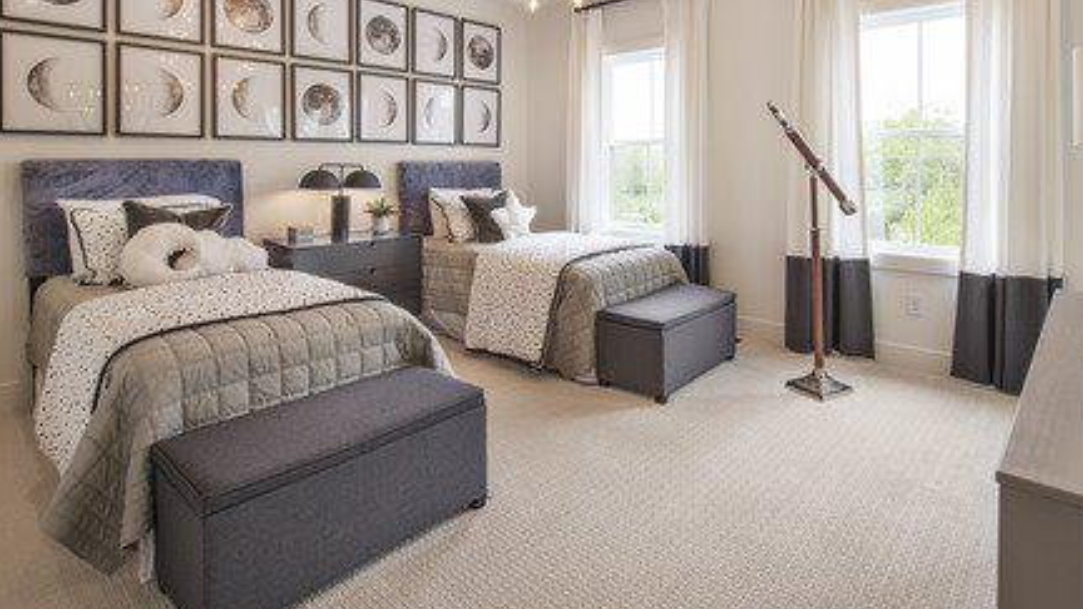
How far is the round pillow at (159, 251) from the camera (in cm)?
298.8
